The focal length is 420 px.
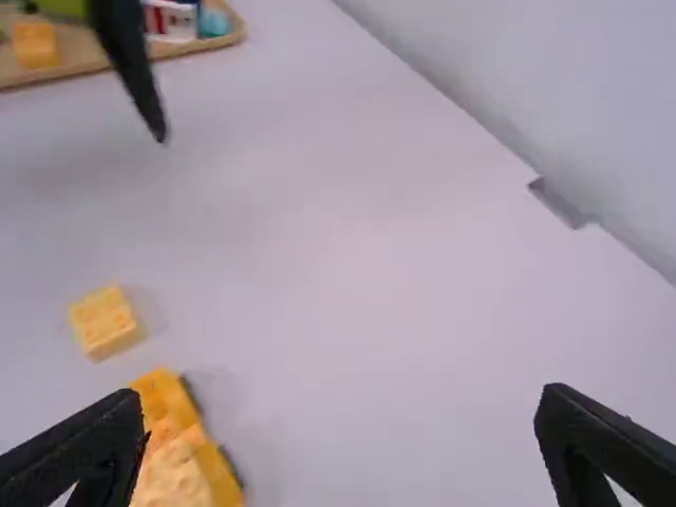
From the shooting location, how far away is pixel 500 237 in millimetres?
373

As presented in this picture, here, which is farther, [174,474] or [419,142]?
[419,142]

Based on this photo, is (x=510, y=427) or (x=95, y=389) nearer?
(x=95, y=389)

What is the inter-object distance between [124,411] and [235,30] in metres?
0.505

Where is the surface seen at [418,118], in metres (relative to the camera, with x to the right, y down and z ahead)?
(0.088, -0.154, 0.456)

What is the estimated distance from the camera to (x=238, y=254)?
32.1 centimetres

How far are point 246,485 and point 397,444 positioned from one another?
0.094 metres

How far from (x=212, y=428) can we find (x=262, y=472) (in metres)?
0.040

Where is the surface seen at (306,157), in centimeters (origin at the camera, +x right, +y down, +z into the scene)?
(-3.1, -9.5, 39.4)

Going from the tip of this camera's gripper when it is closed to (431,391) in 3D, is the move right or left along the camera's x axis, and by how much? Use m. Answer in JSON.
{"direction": "right", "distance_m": 0.062}

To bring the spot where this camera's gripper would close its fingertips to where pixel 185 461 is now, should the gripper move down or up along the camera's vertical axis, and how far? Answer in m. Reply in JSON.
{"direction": "down", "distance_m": 0.065}

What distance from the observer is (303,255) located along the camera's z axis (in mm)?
329

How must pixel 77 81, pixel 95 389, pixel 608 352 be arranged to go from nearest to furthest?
1. pixel 95 389
2. pixel 608 352
3. pixel 77 81

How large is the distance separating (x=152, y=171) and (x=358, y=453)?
28.0 cm

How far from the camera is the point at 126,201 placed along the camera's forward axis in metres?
0.334

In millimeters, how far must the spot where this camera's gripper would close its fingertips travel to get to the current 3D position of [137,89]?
159

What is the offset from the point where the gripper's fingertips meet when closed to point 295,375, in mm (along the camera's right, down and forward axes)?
(-30, 43, 179)

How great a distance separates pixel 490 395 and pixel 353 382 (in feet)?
0.318

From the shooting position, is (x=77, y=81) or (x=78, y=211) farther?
(x=77, y=81)

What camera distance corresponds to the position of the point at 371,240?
0.348m

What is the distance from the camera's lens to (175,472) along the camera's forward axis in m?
0.198

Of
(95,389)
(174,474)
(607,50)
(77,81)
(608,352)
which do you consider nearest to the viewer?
(174,474)

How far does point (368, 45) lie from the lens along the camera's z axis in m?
0.529

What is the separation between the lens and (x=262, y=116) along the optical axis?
418 millimetres

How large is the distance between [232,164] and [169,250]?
4.14 inches

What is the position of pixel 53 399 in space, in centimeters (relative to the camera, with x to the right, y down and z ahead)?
(-17.0, 8.4, 24.4)

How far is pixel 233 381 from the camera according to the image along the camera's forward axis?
266 millimetres
